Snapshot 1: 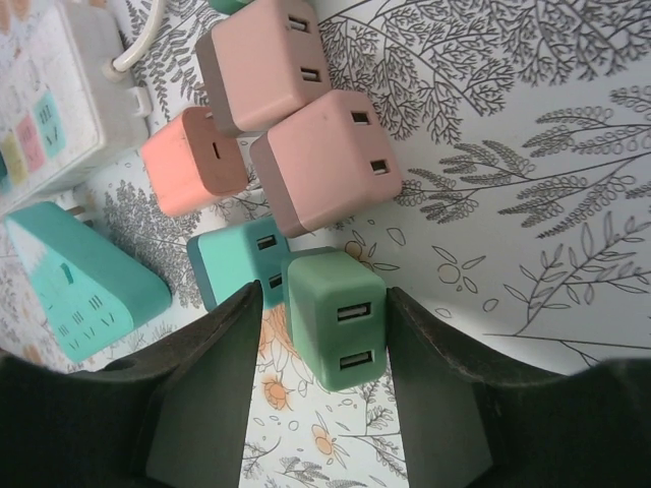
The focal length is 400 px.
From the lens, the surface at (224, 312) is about 11.1 cm away.
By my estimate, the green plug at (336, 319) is 13.0 cm from the camera.
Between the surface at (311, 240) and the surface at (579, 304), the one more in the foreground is the surface at (579, 304).
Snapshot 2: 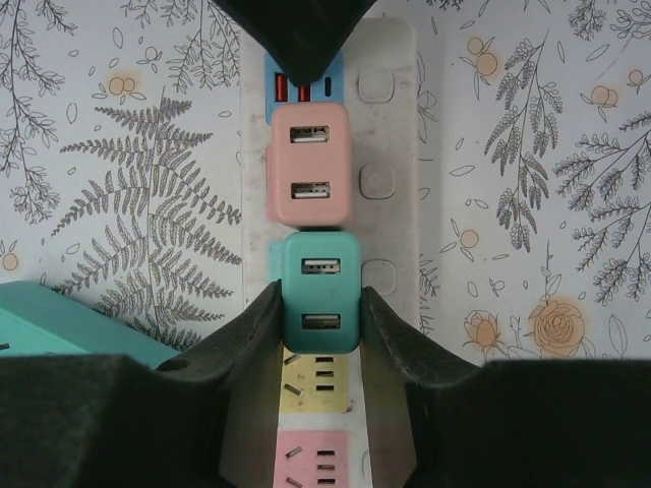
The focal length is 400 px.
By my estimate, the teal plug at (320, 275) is 12.9 cm from the camera.
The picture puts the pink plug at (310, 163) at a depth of 12.8 cm.
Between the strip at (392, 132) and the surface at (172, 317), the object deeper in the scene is the surface at (172, 317).
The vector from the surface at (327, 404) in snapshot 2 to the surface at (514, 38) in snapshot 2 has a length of 20.2 cm.
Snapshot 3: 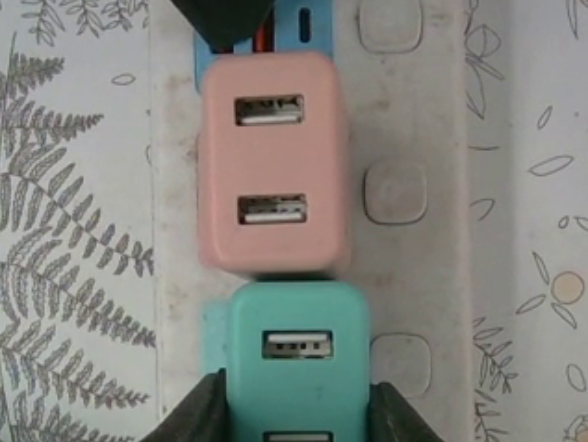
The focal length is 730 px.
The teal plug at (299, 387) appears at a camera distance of 12.8 cm.
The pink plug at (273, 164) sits 13.3 cm from the camera.
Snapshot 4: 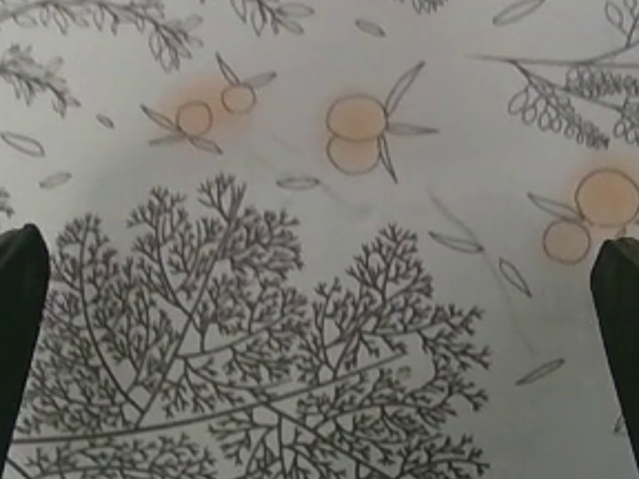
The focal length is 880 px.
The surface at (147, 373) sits 16.1 cm from the camera.
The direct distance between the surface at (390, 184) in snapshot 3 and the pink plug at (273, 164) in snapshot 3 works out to 5.4 cm.
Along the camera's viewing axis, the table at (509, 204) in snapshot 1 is 12.8 cm out.
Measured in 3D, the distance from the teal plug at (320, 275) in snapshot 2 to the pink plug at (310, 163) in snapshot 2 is 3.6 cm.
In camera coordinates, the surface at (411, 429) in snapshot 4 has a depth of 15.8 cm.
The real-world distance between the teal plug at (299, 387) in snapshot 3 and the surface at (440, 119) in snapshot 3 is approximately 8.3 cm.
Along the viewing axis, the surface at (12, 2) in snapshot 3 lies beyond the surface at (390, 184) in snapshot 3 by 4.0 cm.
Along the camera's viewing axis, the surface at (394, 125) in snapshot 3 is 18.1 cm out.
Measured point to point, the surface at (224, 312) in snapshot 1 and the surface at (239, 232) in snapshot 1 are 6.7 cm apart.
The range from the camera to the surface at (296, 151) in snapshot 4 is 16.2 cm.
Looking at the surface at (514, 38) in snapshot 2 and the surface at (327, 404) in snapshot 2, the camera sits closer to the surface at (327, 404) in snapshot 2.
